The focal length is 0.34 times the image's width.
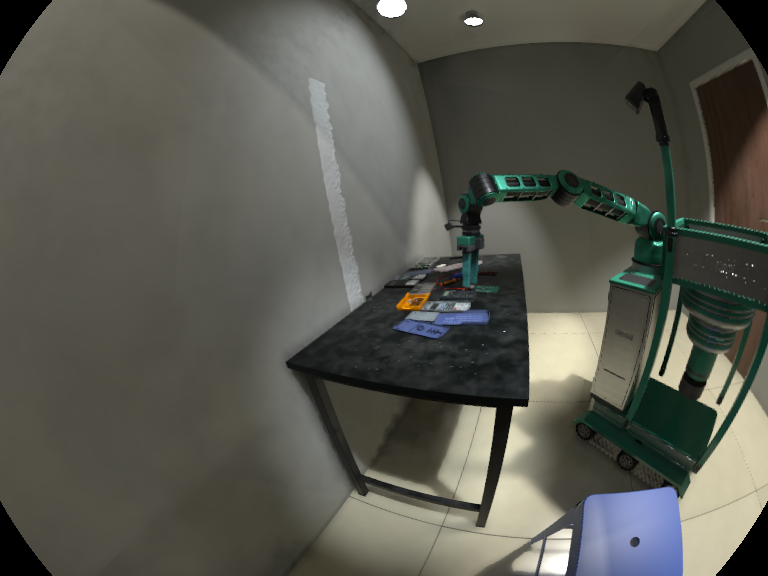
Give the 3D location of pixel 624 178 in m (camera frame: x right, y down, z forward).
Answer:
(2.009, -0.915, 1.423)

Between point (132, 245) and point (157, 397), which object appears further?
point (157, 397)

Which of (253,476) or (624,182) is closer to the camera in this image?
(253,476)

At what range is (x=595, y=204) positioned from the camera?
697 mm

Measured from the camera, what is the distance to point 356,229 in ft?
3.343

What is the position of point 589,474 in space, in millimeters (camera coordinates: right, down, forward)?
(879, 798, 683)

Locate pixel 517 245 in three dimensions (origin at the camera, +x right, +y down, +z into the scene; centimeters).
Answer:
(116.6, -37.1, 209.1)

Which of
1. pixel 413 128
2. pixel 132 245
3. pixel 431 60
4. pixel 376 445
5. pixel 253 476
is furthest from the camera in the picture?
pixel 431 60

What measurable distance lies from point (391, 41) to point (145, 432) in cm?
243.2

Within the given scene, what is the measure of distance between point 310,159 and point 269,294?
460 mm

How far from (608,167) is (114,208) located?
277.0 cm

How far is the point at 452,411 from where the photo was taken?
1.332 metres

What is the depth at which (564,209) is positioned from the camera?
1.792m

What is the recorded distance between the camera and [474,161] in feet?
6.591

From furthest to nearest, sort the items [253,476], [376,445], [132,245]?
1. [376,445]
2. [253,476]
3. [132,245]

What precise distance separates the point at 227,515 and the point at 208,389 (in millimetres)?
378

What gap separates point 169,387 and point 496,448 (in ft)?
2.398

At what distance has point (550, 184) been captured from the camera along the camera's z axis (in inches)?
27.51

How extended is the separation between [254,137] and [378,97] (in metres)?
0.936

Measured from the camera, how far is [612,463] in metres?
0.669

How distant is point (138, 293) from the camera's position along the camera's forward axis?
34.9cm

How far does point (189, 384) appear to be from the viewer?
1.423ft

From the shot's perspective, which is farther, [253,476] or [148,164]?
[253,476]
